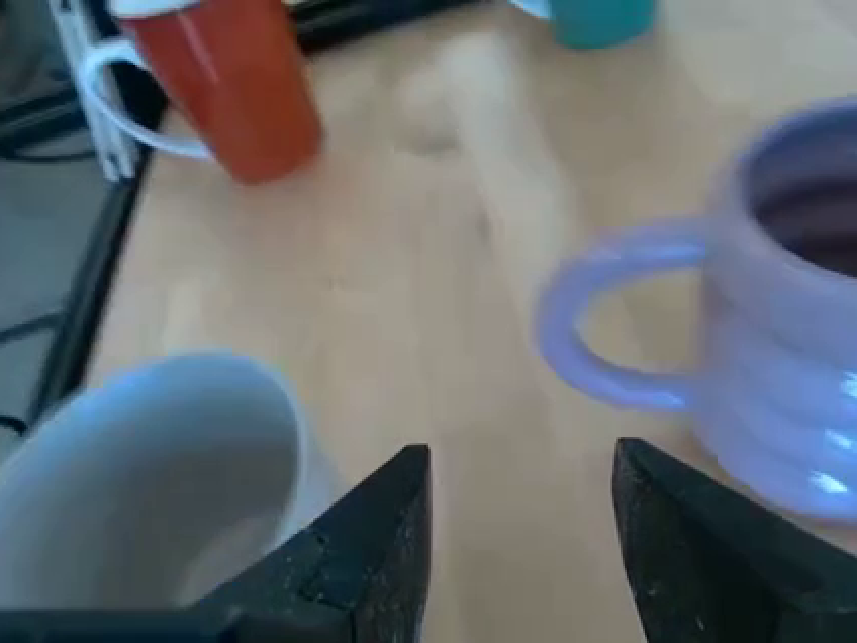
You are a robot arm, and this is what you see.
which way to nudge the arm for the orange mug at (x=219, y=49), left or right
Left
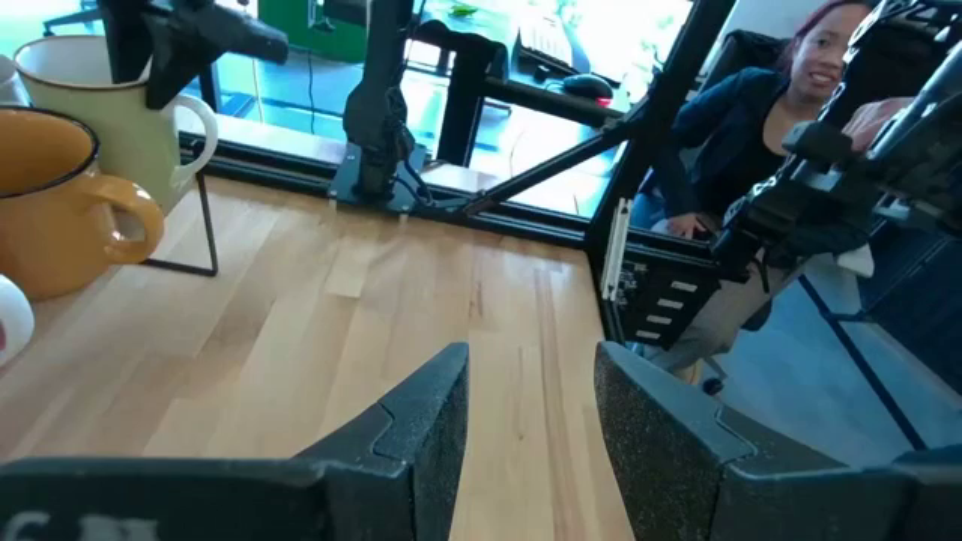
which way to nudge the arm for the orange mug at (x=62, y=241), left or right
Left
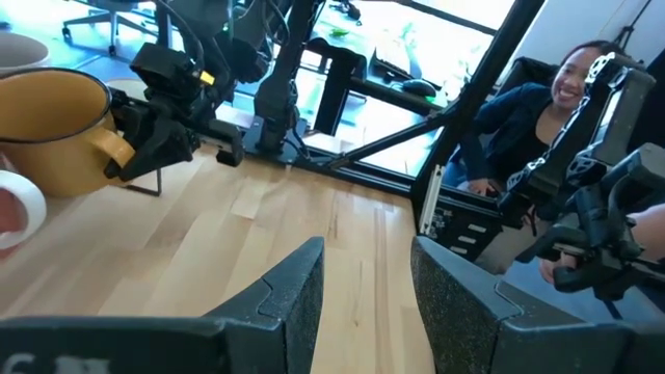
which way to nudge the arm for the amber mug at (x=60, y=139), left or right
Left
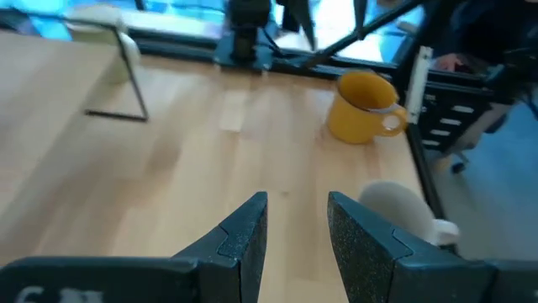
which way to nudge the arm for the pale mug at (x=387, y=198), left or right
Right
